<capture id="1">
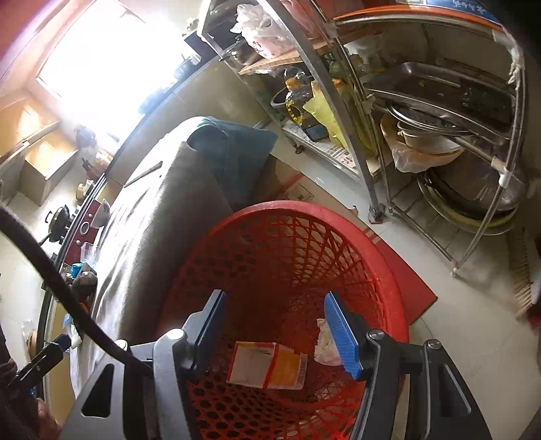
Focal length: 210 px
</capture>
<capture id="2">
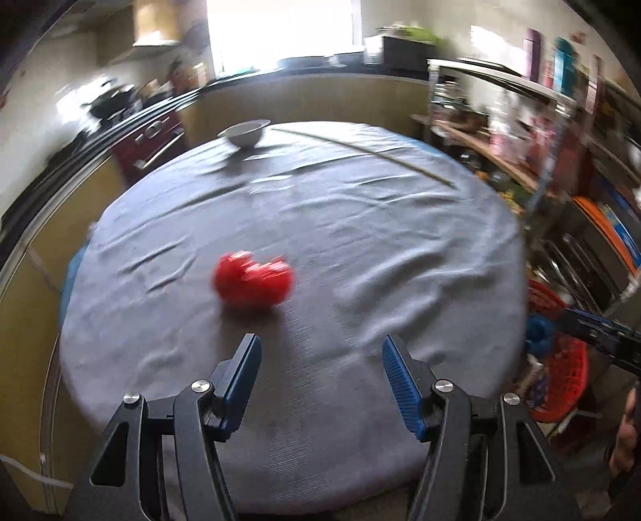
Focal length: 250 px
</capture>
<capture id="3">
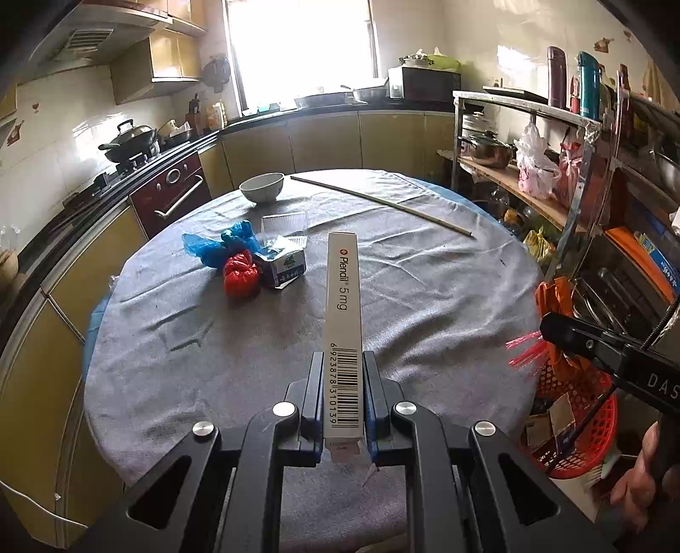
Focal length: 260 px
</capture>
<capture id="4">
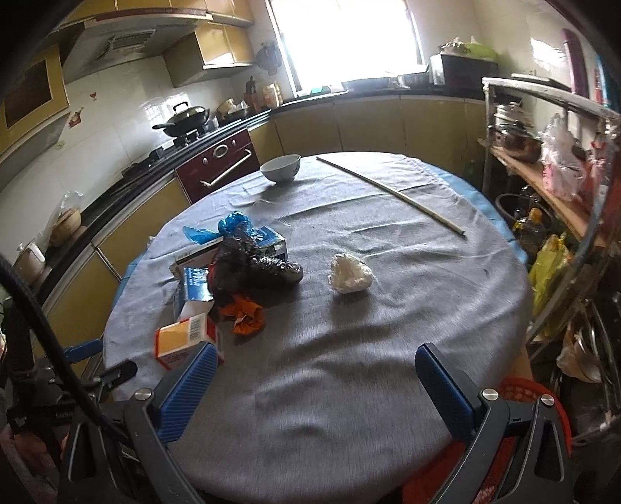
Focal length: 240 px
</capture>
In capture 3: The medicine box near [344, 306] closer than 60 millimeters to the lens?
no
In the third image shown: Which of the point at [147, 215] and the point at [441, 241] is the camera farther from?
the point at [147, 215]
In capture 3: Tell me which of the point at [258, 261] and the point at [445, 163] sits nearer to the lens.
the point at [258, 261]
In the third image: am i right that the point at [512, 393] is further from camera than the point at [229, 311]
no
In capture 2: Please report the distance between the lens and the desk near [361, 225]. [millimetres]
321 millimeters
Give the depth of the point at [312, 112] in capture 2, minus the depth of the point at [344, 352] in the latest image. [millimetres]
1061 millimeters
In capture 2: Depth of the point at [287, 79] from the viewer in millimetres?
1141 millimeters
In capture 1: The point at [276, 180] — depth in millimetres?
412 millimeters
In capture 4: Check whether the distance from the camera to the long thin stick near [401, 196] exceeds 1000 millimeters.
no
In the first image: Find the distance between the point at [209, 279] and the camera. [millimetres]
198 millimeters
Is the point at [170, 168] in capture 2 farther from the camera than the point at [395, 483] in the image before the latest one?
yes
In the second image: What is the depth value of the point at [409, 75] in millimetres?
1149 millimeters
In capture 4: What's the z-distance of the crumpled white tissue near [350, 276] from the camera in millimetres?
285 millimeters
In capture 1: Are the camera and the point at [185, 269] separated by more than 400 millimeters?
no
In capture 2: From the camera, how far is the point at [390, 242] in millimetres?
297 millimeters
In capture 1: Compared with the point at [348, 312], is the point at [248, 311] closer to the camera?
no
